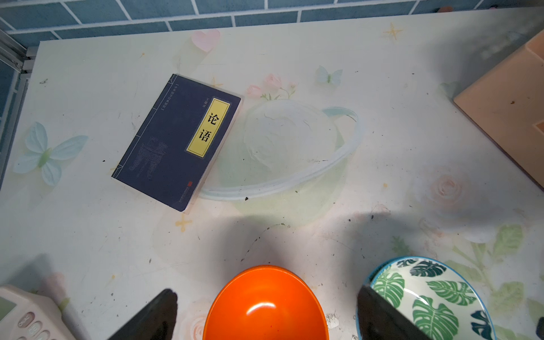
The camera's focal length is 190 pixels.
Which way, and how far, should the hand shift sideways to be centered on the dark blue book? Give it in cm.
13.5 centimetres left

Give me the depth of the dark blue book. Give it in cm.
28.7 centimetres

Along the tool's pointing axis, how far past the tip is the orange bowls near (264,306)? Give it in cm.
7.7 centimetres

Sideways, where's the orange bowls compared to the fingertips? Give it in cm.
0.2 centimetres left

